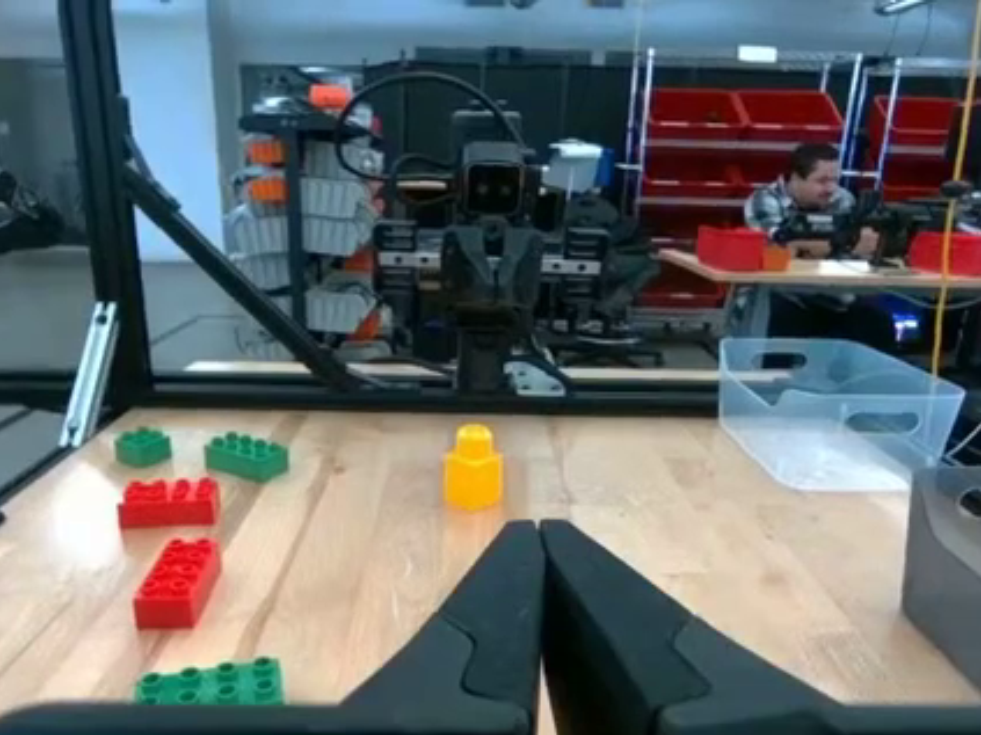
What is the projected distance from the fingertips to the small red block @ (175, 587) along the approach direction in millimetres? Leave out the unit.
Answer:
254
wrist view, how much up or down to line the jaws with the small red block @ (175, 587) in millimetres?
Answer:
down 172
Tell me how far the end effector's fingertips are from the yellow block @ (474, 464). Answer in millimetres. Leave out the unit.
Answer:
434
left or right of the gripper, the small red block @ (175, 587)?
Answer:
left
